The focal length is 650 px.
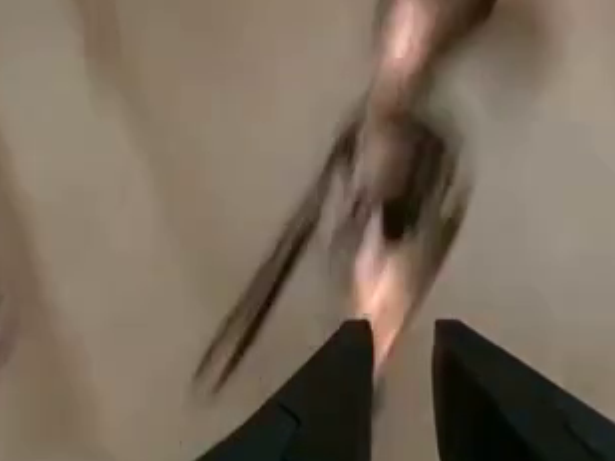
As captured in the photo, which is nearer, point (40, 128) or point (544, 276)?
point (544, 276)

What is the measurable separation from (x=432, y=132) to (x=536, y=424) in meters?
0.138

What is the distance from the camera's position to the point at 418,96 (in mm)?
197

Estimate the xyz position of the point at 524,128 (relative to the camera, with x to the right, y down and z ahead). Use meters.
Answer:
(0.066, -0.031, 0.193)

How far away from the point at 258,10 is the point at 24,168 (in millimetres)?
89

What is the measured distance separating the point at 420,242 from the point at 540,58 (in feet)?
0.222

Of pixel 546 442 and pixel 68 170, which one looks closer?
pixel 546 442

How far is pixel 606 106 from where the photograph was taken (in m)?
0.191

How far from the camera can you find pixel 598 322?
184 millimetres

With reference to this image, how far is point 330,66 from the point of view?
201mm

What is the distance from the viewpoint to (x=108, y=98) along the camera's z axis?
8.16 inches

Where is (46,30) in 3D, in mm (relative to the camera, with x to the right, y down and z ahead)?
(-84, -64, 212)

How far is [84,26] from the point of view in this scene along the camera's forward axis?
21.1cm

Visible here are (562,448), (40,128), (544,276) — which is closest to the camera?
(562,448)

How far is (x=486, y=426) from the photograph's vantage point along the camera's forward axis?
76mm

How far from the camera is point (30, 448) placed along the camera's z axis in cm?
19.8

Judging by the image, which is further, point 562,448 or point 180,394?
point 180,394

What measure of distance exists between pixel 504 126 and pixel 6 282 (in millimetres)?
160

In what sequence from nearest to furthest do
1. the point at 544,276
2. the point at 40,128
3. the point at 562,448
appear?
the point at 562,448 < the point at 544,276 < the point at 40,128

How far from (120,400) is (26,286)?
4.6 cm

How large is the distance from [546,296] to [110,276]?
0.430ft

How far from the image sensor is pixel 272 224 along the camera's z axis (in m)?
0.198

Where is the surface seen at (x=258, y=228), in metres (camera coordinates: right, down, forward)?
(-0.015, -0.001, 0.198)
